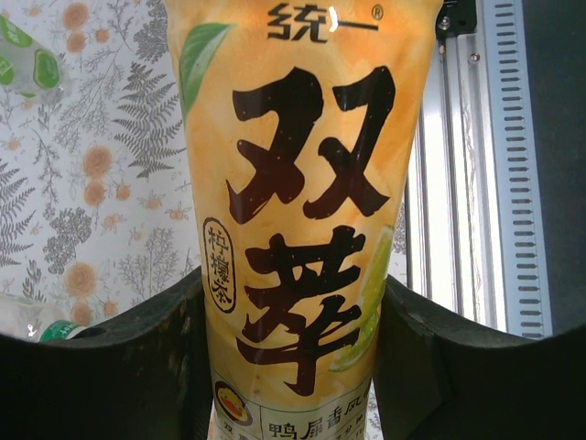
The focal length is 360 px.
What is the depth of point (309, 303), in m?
0.081
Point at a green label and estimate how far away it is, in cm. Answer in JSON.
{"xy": [46, 75], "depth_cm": 43.2}
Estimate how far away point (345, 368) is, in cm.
9.3
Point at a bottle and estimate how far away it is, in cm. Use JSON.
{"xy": [27, 320], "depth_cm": 42.5}
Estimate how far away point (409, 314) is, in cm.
9.1
